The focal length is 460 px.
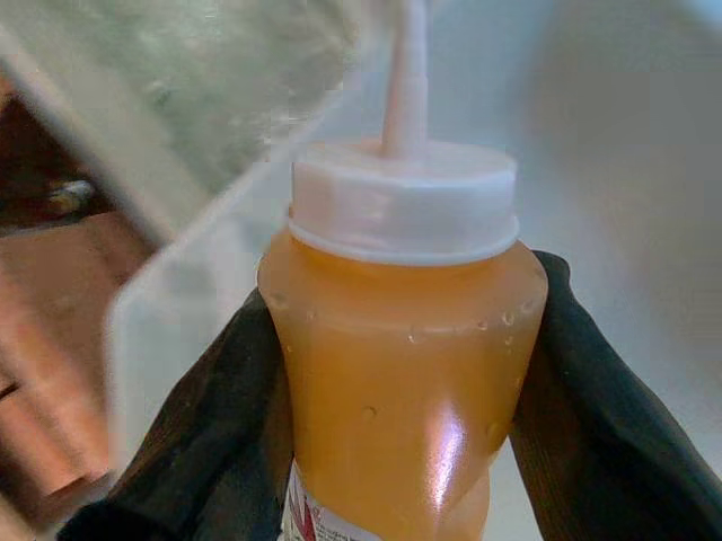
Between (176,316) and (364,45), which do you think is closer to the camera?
(176,316)

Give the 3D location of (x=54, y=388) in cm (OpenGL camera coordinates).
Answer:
(-22.7, -9.1, -33.8)

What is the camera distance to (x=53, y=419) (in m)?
0.345

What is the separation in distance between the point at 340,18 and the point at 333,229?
396 mm

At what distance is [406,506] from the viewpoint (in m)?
0.074

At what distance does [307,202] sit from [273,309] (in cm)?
1.6

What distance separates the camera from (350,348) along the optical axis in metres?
0.060

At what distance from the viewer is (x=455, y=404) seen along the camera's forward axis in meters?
0.064

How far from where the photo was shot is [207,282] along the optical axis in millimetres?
250

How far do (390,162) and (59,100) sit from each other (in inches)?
17.64

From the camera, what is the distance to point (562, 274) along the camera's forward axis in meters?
0.073

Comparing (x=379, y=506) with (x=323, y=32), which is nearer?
(x=379, y=506)

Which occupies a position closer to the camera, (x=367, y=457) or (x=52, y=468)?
(x=367, y=457)

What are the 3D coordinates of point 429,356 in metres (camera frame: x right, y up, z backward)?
(0.009, -0.012, -0.059)

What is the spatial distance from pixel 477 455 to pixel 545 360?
2.0 centimetres

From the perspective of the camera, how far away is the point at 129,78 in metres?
0.467

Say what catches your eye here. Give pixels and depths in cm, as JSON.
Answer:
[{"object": "orange sauce squeeze bottle", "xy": [399, 372], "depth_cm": 6.0}]

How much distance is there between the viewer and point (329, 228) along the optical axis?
0.061 metres
